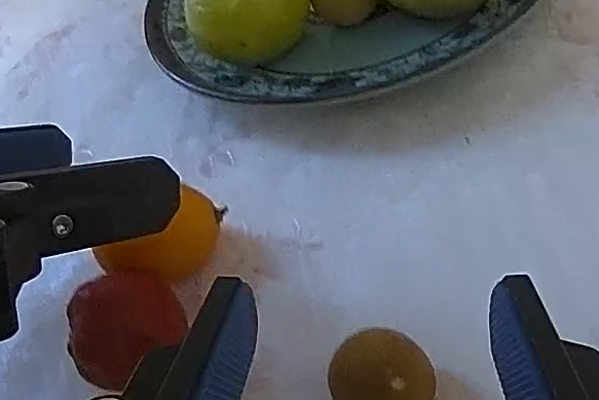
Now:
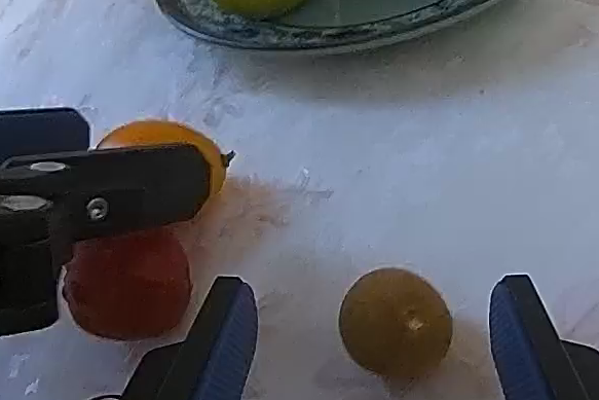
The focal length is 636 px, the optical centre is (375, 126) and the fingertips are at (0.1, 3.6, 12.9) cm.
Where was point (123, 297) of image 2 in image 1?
[124, 350]
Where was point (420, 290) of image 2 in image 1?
[405, 350]
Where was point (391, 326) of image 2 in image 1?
[376, 385]
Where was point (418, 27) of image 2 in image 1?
[405, 77]
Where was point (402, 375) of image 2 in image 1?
out of view
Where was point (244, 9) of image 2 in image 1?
[233, 58]
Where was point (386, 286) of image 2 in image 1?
[372, 347]
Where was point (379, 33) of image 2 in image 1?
[366, 83]
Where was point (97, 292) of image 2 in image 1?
[97, 348]
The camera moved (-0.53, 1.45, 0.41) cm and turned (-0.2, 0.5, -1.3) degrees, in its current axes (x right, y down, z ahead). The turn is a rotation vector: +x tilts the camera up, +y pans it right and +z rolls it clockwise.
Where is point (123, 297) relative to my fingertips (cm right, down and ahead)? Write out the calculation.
Same point in image 1: (124, 350)
Lens distortion: too large to triangulate
Depth by eye ≈ 13.6 cm
Right of the camera ≈ -5.9 cm
Down from the camera ≈ 4.0 cm
Offset = (right, down, depth) − fingertips = (-5.9, 4.0, 13.6) − (0.1, 3.6, 12.9) = (-6.0, 0.4, 0.7) cm
Is that point where the fingertips would close? no
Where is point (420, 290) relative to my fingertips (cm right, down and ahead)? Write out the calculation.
Same point in image 1: (405, 350)
Lens distortion: too large to triangulate
Depth by eye ≈ 12.9 cm
Right of the camera = (x − centre x) × depth / focal length = (420 − 375) × 12.9 / 636 = 0.9 cm
Down from the camera = (y − centre y) × depth / focal length = (290 − 126) × 12.9 / 636 = 3.3 cm
Offset = (right, down, depth) − fingertips = (0.9, 3.3, 12.9) − (0.1, 3.6, 12.9) = (0.8, -0.3, 0.0) cm
Is that point where the fingertips would close? yes
